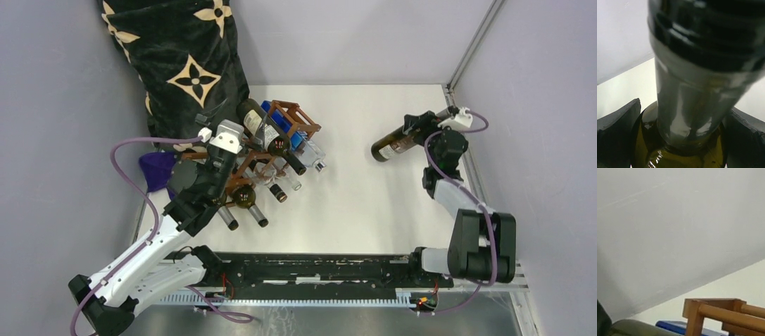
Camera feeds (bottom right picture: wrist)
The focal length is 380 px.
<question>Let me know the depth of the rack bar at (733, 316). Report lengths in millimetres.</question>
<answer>Its depth is about 381 mm.</answer>
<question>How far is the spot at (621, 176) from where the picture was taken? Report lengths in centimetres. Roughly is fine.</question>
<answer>The camera is 65 cm from the spot at (621, 176).</answer>
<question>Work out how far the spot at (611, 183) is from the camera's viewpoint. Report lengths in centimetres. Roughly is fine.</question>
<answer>The spot at (611, 183) sits about 65 cm away.</answer>
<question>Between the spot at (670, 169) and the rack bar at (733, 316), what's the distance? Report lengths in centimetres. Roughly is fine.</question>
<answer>They're about 37 cm apart.</answer>
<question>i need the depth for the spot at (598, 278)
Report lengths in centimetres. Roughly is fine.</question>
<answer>It's about 73 cm away.</answer>
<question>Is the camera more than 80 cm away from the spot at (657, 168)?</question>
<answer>no</answer>
